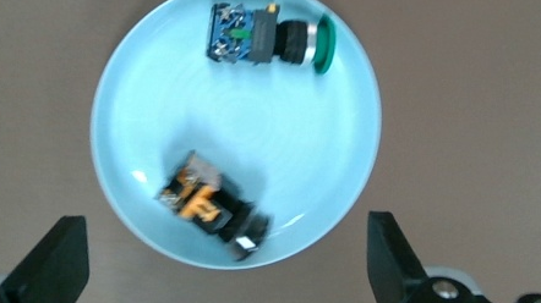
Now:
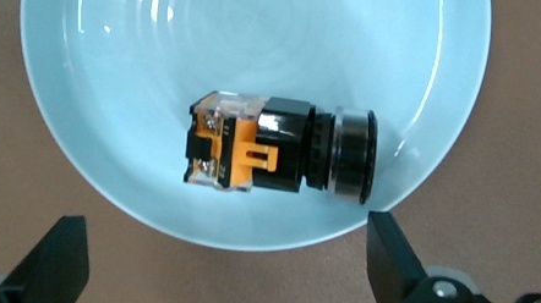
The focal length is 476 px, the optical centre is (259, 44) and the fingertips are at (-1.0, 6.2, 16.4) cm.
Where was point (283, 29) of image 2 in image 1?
[251, 137]
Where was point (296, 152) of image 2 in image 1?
[227, 219]
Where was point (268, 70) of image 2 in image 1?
[227, 154]
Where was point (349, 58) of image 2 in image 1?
[274, 173]
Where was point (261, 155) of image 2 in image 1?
[206, 210]
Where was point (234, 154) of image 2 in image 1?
[191, 201]
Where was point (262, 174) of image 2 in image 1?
[198, 218]
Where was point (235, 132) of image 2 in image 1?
[200, 190]
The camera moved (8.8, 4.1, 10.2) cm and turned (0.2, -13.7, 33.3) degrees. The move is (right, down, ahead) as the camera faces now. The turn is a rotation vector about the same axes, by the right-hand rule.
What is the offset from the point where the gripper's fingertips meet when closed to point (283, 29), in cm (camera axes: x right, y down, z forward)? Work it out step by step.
In image 1: (251, 137)
Lens distortion: small
Without the rotation = (251, 137) rotated by (-0.2, 13.7, -33.3) degrees = (416, 98)
Disparity in x = 416 - 283 = 133 px
Pixels from centre = 416 - 259 = 157 px
Depth = (focal length * move right - pixels from centre * move ahead) / disparity = (476 * 8.8 - 157 * 10.2) / 133 = (4188.8 - 1601.4) / 133 = 2587.4 / 133 = 19.5 cm
Right of the camera = (x - centre x) * depth / focal length = (283 - 259) * 19.5 / 476 = 1.0 cm
Down from the camera = (y - centre y) * depth / focal length = (29 - 44) * 19.5 / 476 = -0.6 cm
Offset = (right, down, depth) - fingertips = (1.0, -0.6, 19.5) - (-1.0, 6.2, 16.4) = (2.0, -6.8, 3.1) cm
Would closing now pinch that exact spot? no
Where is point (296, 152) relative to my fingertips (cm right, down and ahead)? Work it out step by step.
In image 1: (227, 219)
Lens distortion: small
Without the rotation = (227, 219) rotated by (-0.2, 13.7, -33.3) degrees = (442, 183)
Disparity in x = 442 - 296 = 146 px
Pixels from centre = 442 - 259 = 183 px
Depth = (focal length * move right - pixels from centre * move ahead) / disparity = (476 * 8.8 - 183 * 10.2) / 146 = (4188.8 - 1866.6) / 146 = 2322.2 / 146 = 15.9 cm
Right of the camera = (x - centre x) * depth / focal length = (296 - 259) * 15.9 / 476 = 1.2 cm
Down from the camera = (y - centre y) * depth / focal length = (152 - 44) * 15.9 / 476 = 3.6 cm
Offset = (right, down, depth) - fingertips = (1.2, 3.6, 15.9) - (-1.0, 6.2, 16.4) = (2.2, -2.6, -0.5) cm
Would closing now pinch that exact spot? no
